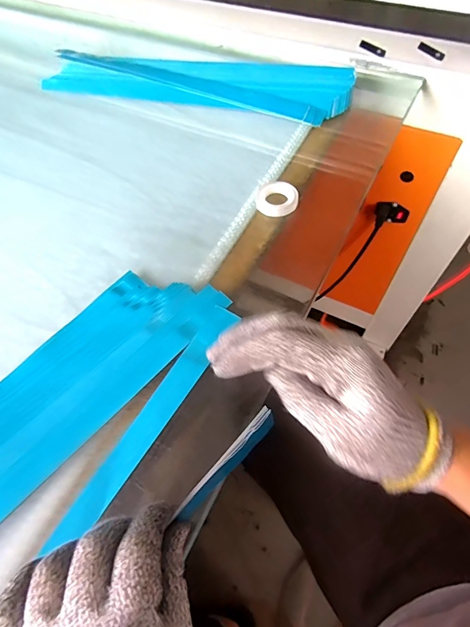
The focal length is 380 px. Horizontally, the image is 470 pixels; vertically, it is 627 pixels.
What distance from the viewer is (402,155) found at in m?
0.586

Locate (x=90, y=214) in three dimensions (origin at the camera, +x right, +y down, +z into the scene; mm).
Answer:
(-154, -106, 403)

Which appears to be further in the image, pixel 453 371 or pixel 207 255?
pixel 453 371

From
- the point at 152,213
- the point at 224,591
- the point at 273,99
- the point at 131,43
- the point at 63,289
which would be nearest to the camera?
the point at 63,289

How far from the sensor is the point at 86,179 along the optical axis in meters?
0.427

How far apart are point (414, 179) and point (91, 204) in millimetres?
497

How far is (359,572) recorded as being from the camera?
490mm

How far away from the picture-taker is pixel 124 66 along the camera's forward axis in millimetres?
527

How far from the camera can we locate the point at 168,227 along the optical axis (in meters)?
0.389

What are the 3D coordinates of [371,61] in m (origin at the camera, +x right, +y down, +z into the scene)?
(0.184, -0.340, 0.509)

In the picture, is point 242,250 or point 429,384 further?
point 429,384

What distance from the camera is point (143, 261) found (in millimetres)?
369

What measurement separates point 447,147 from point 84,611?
0.647 metres

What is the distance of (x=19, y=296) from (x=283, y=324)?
0.859 ft

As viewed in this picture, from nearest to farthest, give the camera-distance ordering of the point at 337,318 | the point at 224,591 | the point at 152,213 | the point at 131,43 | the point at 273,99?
the point at 152,213
the point at 273,99
the point at 131,43
the point at 224,591
the point at 337,318

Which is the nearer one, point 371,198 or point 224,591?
point 371,198

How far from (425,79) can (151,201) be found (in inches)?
15.41

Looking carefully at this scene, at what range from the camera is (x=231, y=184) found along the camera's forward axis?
1.358 feet

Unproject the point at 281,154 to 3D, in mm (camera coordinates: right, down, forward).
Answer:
(53, -182, 431)

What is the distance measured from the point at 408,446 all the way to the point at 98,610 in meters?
0.178

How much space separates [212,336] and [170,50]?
0.515 metres

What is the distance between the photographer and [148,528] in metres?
0.203

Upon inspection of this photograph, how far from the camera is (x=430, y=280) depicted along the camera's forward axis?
0.786 m
